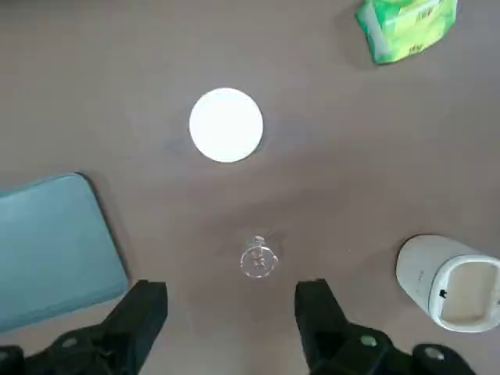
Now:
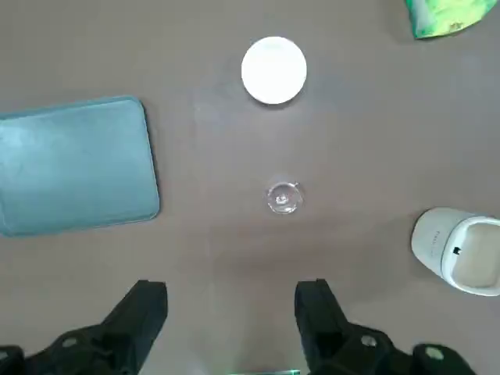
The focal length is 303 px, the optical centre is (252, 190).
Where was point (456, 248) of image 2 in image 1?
[442, 291]
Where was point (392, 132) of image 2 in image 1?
[363, 167]
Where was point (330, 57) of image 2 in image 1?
[286, 97]
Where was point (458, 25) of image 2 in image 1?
[419, 47]
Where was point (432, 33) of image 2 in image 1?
[392, 59]
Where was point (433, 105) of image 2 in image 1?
[402, 132]
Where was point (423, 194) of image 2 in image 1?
[403, 224]
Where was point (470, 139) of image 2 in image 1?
[444, 161]
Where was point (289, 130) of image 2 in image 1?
[253, 181]
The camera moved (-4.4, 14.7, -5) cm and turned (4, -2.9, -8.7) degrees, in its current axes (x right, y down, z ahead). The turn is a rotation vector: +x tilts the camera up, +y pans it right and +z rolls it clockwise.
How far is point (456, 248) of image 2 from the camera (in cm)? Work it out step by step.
Same point in image 1: (442, 291)
Lens distortion: small
Without the rotation = (442, 291) rotated by (-4, 2.9, 8.7) degrees = (450, 350)
Parallax in y = 350 − 248 = 102 px
Pixels from centre = 350 − 190 = 160 px
Depth = (focal length × move down − pixels from centre × move ahead) ÷ parallax = (303 × 14.7 − 160 × (-5)) ÷ 102 = (4454.1 − (-800)) ÷ 102 = 5254.1 ÷ 102 = 51.5 cm
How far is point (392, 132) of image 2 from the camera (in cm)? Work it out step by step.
Same point in image 1: (363, 167)
Lens distortion: small
Without the rotation = (363, 167) rotated by (-4, 2.9, 8.7) degrees = (381, 206)
Parallax in y = 206 − 132 = 74 px
Pixels from centre = 206 − 190 = 16 px
Depth = (focal length × move down − pixels from centre × move ahead) ÷ parallax = (303 × 14.7 − 16 × (-5)) ÷ 74 = (4454.1 − (-80)) ÷ 74 = 4534.1 ÷ 74 = 61.3 cm
